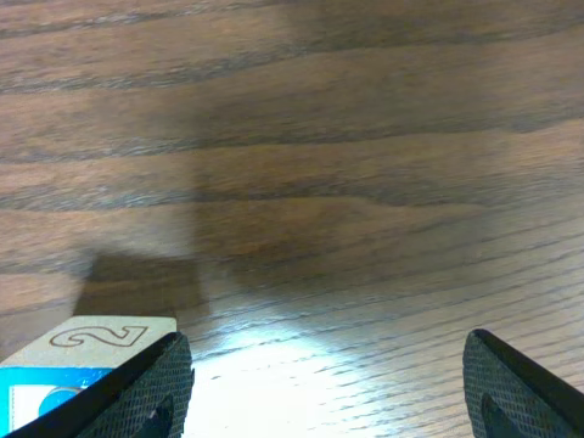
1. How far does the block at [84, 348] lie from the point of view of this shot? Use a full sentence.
The block at [84, 348] has a depth from the camera of 8.8 centimeters.
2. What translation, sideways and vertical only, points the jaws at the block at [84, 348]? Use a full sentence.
In the wrist camera view, aligning the jaws with the block at [84, 348] takes a move of 5.3 centimeters to the left and 0.8 centimeters up.
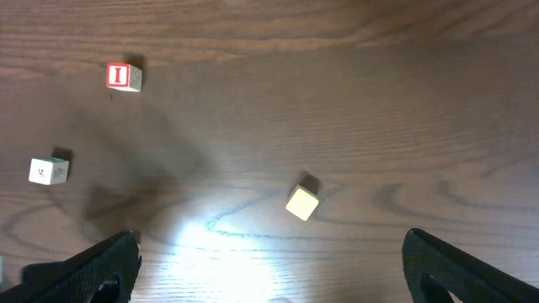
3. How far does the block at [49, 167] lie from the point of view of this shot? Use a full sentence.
The block at [49, 167] has a depth from the camera of 35.6 centimeters.
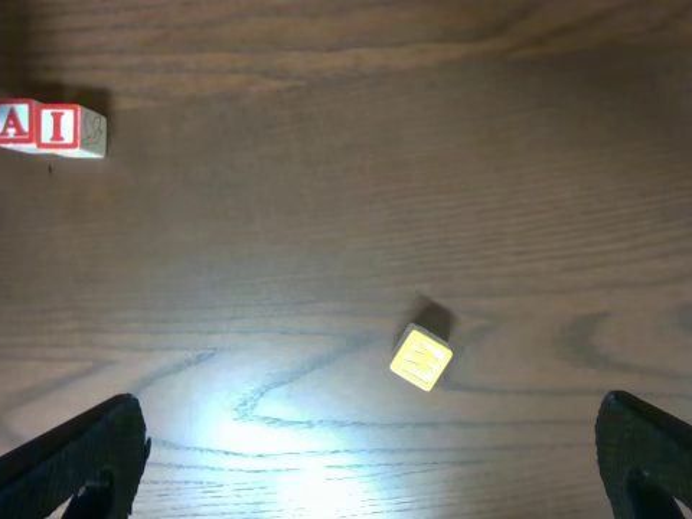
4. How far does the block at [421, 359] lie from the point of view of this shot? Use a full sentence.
The block at [421, 359] has a depth from the camera of 29.6 centimeters.
